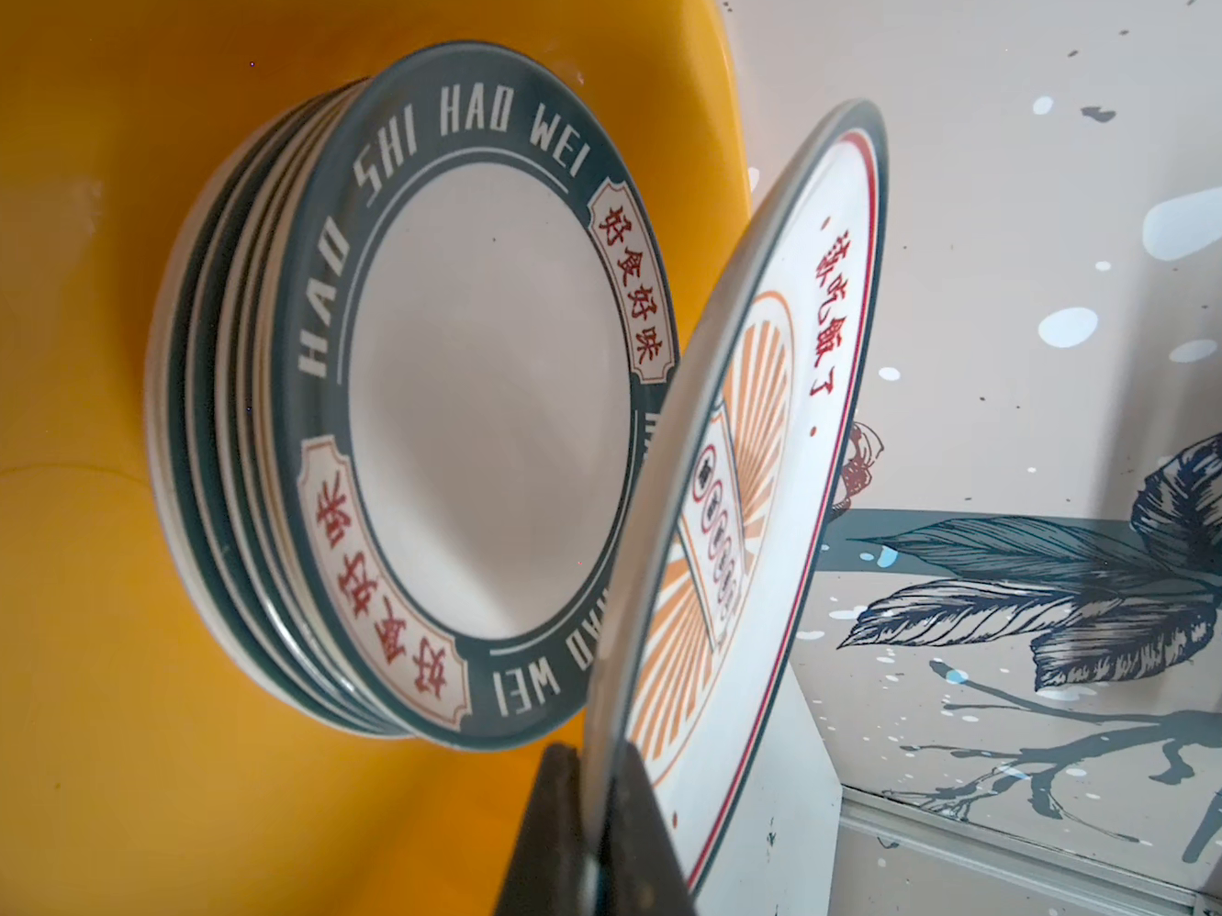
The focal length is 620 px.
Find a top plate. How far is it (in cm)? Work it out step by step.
Pixel: (476, 355)
Edge pixels: (370, 685), (541, 67)
Size in pixels = √((541 - 370)² + (685 - 67)²) = 641 px
Actual size ≈ 15.3 cm
Distance = focal length · actual size / size in pixels = 620 · 15.3 / 641 = 14.8 cm
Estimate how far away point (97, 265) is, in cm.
13.4
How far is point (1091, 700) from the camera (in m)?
0.529
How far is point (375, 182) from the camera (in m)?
0.131
